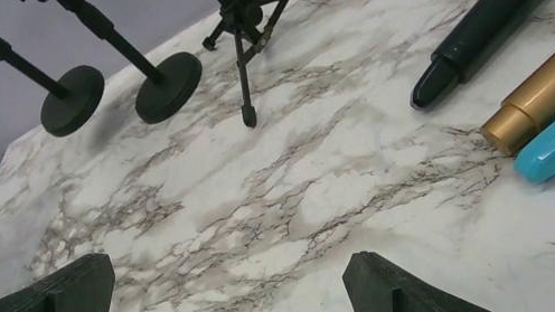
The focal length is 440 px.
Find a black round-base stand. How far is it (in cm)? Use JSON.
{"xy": [161, 98], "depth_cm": 56.5}
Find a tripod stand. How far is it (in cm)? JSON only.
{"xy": [241, 11], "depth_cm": 44.8}
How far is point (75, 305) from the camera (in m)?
0.120
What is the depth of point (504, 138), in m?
0.265
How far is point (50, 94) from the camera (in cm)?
61.2
